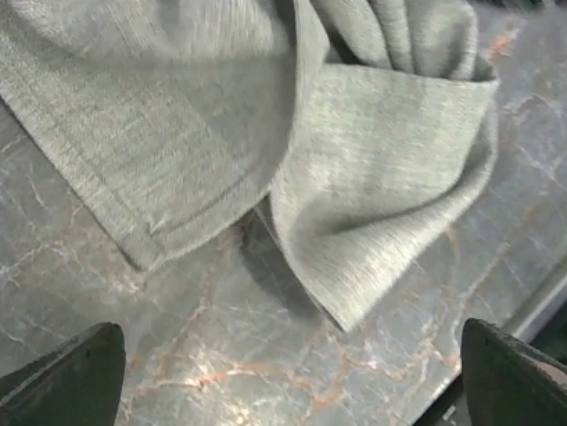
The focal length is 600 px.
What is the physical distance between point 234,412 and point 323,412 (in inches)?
1.60

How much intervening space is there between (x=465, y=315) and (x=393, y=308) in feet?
0.14

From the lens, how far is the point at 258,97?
9.20 inches

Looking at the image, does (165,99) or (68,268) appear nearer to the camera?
(68,268)

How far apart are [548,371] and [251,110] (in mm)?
160

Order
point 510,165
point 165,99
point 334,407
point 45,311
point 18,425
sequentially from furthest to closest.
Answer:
1. point 510,165
2. point 334,407
3. point 165,99
4. point 45,311
5. point 18,425

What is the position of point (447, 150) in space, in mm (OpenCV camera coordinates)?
(68, -26, 250)

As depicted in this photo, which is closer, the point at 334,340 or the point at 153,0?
the point at 153,0

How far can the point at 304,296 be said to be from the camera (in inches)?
9.79

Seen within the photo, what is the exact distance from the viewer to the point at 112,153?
0.22m

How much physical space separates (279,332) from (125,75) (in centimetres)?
11.5

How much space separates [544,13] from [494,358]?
273 millimetres

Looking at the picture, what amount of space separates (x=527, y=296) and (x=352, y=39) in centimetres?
16.7

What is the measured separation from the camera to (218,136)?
0.24m

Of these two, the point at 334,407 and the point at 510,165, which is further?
the point at 510,165

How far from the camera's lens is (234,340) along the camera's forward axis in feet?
0.77

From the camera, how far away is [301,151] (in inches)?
9.38

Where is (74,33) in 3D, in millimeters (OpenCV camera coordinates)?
(-72, -62, 215)

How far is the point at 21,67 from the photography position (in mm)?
208

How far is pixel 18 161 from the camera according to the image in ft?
0.67

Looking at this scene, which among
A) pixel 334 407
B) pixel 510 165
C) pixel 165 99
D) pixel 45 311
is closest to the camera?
pixel 45 311

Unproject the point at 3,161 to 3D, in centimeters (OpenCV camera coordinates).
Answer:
(-9.3, -1.7, 20.3)

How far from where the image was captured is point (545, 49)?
332 millimetres
